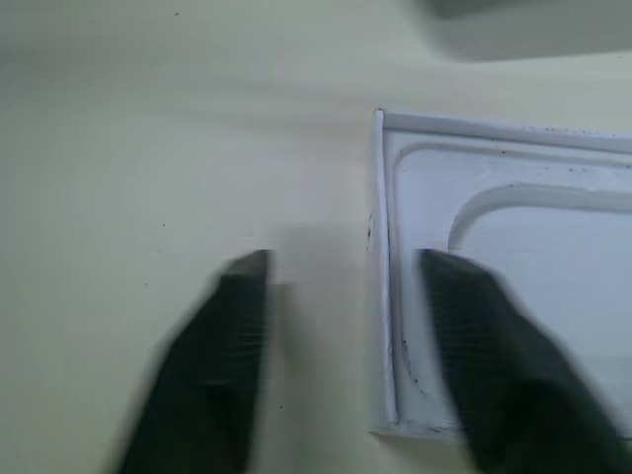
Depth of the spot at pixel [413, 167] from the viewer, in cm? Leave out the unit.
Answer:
12.1
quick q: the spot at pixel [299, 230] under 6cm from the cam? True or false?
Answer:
False.
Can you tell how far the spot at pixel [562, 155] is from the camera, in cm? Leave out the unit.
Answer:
12.6
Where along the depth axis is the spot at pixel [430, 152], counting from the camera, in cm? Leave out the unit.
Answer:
12.4
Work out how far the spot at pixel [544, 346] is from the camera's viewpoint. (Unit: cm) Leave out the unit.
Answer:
6.6
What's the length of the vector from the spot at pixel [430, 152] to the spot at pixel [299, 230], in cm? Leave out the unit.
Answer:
4.8
